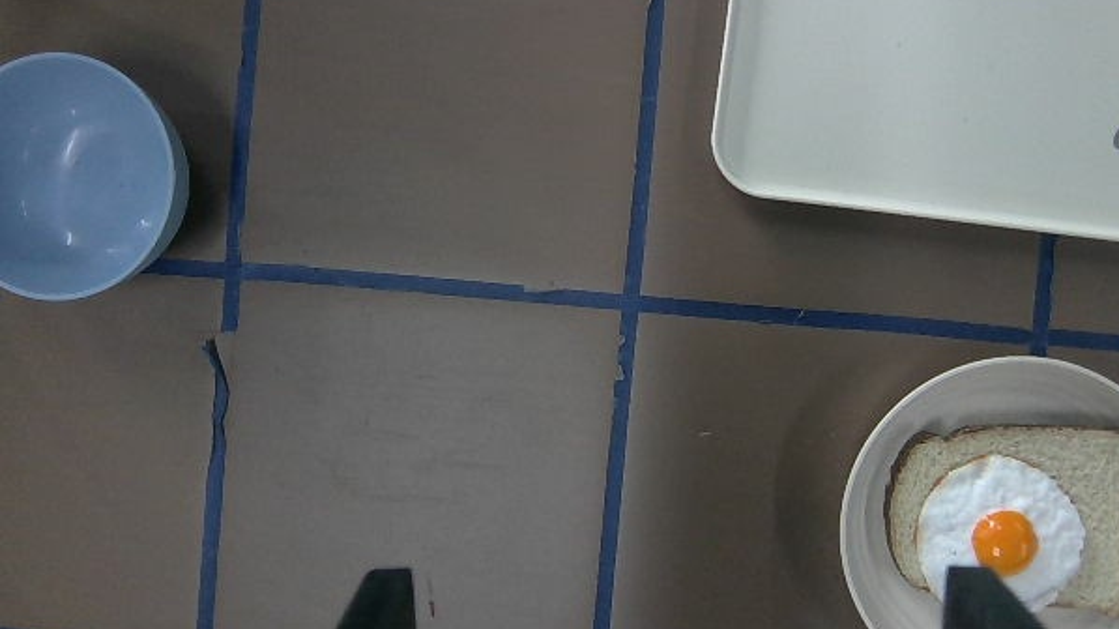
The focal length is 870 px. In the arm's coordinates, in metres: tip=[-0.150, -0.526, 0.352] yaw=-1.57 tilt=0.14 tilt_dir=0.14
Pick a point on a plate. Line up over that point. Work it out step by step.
Plate: pixel (1013, 388)
Spot straight below the gripper: (642, 391)
Gap right in the picture ≈ 0.211 m
Gap up in the picture ≈ 0.000 m
Picture right, in the arm's axes = (cos(yaw), sin(yaw)) = (cos(-1.57), sin(-1.57)) = (0.001, -1.000)
Picture up, in the arm's axes = (-sin(yaw), cos(yaw)) = (1.000, 0.001)
Move = gap right × picture right + gap up × picture up = 0.211 × (0.001, -1.000) + 0.000 × (1.000, 0.001) = (0.000, -0.211) m
Target = tip + move = (-0.150, -0.526) + (0.000, -0.211) = (-0.150, -0.737) m
Length of the move = √(0.000² + (-0.211)²) = 0.211 m
Lined up to begin with (within 0.02 m)? 0.211 ≥ 0.02, so no
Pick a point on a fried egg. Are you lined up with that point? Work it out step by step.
Fried egg: pixel (1000, 513)
Spot straight below the gripper: (642, 391)
Gap right in the picture ≈ 0.196 m
Gap up in the picture ≈ -0.068 m
Picture right, in the arm's axes = (cos(yaw), sin(yaw)) = (cos(-1.57), sin(-1.57)) = (0.001, -1.000)
Picture up, in the arm's axes = (-sin(yaw), cos(yaw)) = (1.000, 0.001)
Move = gap right × picture right + gap up × picture up = 0.196 × (0.001, -1.000) + (-0.068) × (1.000, 0.001) = (-0.068, -0.196) m
Target = tip + move = (-0.150, -0.526) + (-0.068, -0.196) = (-0.218, -0.722) m
Length of the move = √((-0.068)² + (-0.196)²) = 0.207 m
Lined up (within 0.02 m)? 0.207 ≥ 0.02, so no
